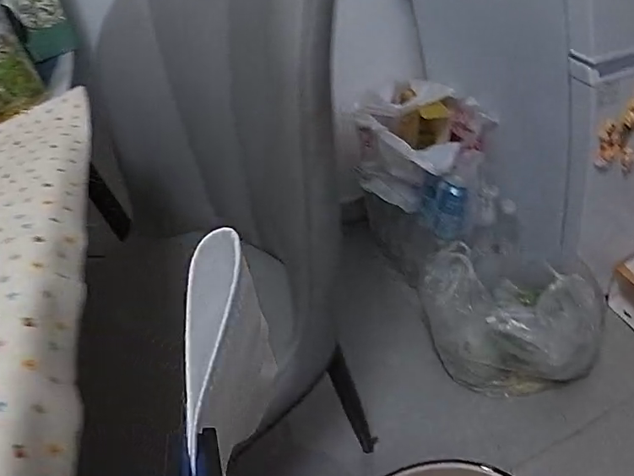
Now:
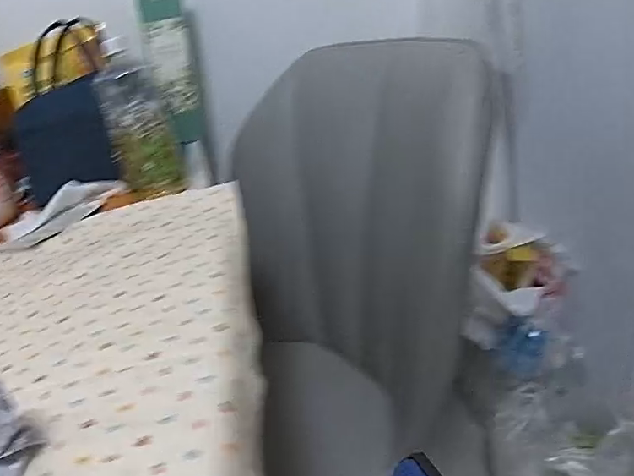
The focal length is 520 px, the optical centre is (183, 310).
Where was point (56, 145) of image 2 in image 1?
out of view
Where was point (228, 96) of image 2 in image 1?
[95, 1]
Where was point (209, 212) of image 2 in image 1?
[56, 122]
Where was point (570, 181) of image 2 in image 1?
[474, 31]
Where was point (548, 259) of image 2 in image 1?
[464, 114]
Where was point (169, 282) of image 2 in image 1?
[4, 202]
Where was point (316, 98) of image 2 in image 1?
out of view
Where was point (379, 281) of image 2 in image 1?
[256, 157]
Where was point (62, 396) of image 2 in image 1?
out of view
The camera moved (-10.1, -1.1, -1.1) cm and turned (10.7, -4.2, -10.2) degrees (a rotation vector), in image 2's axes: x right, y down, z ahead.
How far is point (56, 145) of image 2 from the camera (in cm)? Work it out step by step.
Same point in image 1: out of view, so can't triangulate
Estimated depth ≈ 75.1 cm
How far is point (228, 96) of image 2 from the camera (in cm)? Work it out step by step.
Same point in image 1: (95, 1)
Lens distortion: too large to triangulate
Estimated depth ≈ 102.7 cm
